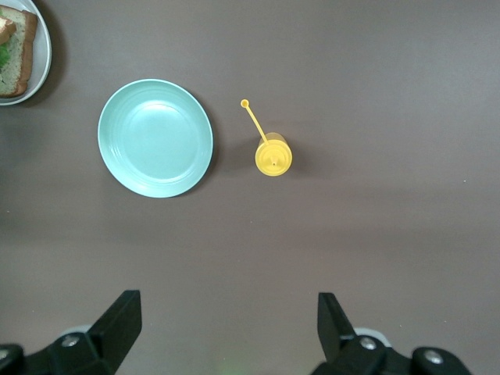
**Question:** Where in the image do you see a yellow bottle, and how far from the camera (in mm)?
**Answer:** (273, 154), 380 millimeters

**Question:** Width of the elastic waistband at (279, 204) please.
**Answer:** I'd need a view that shows the elastic waistband, and this one doesn't.

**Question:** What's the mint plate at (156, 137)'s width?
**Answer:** 200 millimeters.

